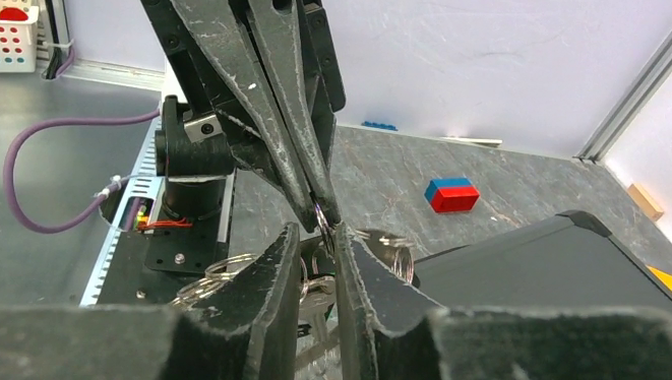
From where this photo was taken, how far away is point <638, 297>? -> 0.455 meters
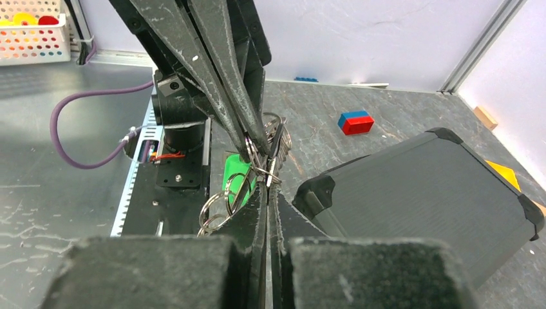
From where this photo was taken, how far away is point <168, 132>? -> 0.456 meters
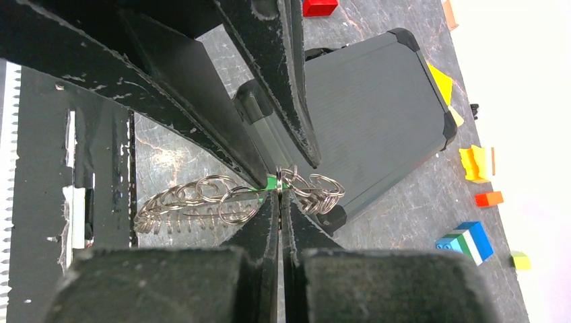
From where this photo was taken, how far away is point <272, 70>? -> 0.093 meters
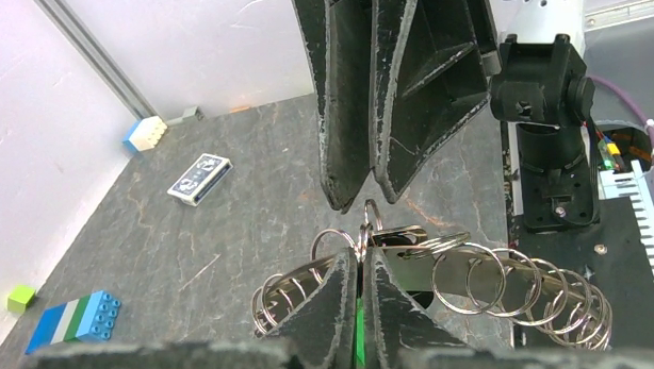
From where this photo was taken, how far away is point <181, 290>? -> 0.604 meters
